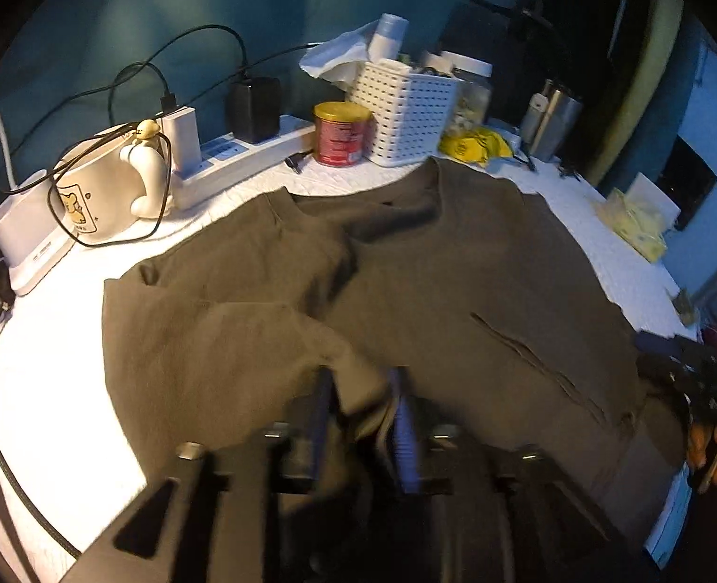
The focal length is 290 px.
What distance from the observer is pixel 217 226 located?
20.7cm

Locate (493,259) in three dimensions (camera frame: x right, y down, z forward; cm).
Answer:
(11.3, -2.8, 22.3)

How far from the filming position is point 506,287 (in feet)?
0.683

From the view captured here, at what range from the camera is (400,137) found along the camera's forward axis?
0.279 m

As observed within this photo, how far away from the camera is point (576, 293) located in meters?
0.210

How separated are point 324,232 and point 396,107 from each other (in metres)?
0.164

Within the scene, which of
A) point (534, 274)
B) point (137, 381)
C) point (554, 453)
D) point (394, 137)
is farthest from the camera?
point (394, 137)

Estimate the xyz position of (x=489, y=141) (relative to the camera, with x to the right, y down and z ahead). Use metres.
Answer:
(0.177, -0.206, 0.329)

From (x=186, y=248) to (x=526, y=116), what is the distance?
0.545 meters

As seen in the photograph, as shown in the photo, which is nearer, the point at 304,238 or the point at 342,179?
the point at 304,238

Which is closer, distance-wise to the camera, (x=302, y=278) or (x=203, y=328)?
(x=203, y=328)

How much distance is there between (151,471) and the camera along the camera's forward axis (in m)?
0.090

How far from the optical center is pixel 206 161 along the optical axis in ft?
0.754

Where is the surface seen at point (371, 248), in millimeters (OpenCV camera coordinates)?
(10, -32, 213)

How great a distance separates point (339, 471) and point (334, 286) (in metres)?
0.111

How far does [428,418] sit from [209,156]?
0.933ft

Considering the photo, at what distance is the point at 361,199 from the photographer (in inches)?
9.61

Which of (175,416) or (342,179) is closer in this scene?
(175,416)

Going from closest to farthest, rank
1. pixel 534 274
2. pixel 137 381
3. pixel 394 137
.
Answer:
pixel 137 381
pixel 534 274
pixel 394 137

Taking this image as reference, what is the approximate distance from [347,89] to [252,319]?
10.78 inches

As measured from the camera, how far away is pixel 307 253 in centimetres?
18.8

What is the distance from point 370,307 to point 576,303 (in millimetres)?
189

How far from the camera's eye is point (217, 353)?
0.457ft
